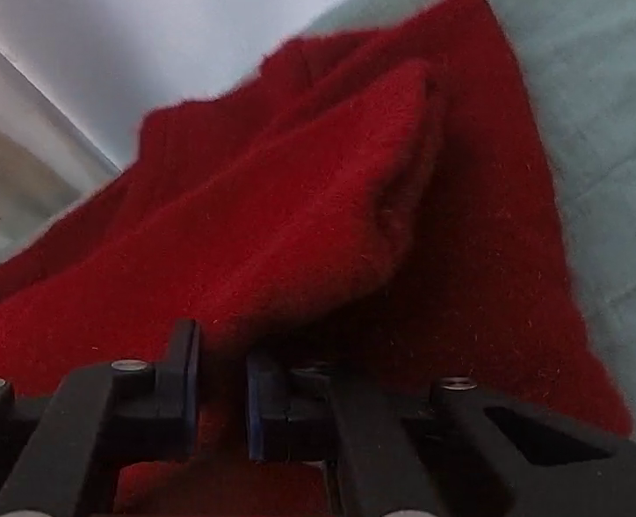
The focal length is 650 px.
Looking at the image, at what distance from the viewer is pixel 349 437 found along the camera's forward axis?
0.080m

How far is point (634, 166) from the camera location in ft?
0.601

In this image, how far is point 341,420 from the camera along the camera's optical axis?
8.5 centimetres

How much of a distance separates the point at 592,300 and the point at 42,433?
149 mm

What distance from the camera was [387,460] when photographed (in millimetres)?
74

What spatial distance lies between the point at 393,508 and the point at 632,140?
0.541 feet

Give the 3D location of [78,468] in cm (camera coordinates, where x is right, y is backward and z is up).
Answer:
(-2.6, -6.7, -2.4)

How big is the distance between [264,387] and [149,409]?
0.021 meters

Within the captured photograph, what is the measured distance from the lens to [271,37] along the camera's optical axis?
356 mm

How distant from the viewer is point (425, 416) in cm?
9.0

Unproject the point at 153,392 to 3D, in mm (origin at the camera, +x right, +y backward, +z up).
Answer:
(-25, -96, -21)

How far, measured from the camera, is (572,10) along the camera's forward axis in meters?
0.221

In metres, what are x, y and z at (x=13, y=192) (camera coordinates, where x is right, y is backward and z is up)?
(-0.198, -0.392, 0.041)

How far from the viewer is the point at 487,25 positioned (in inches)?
8.26

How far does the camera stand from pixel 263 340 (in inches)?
4.87
